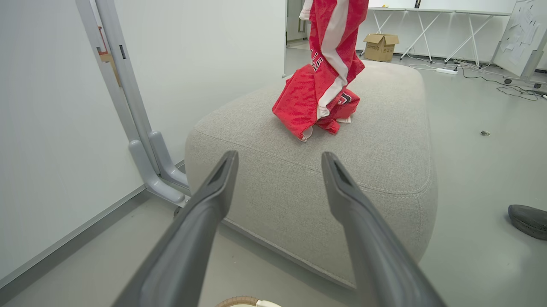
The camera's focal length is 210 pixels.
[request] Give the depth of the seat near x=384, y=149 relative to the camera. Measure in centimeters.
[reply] ~37.9 centimeters
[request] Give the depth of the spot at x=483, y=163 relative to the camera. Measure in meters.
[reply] ~0.924 meters
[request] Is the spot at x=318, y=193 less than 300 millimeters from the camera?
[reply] Nope
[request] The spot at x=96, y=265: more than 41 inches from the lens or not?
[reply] Nope
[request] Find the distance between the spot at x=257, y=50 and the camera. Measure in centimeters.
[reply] ~110.4 centimeters
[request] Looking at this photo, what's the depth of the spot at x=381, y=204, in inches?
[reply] ~12.8 inches
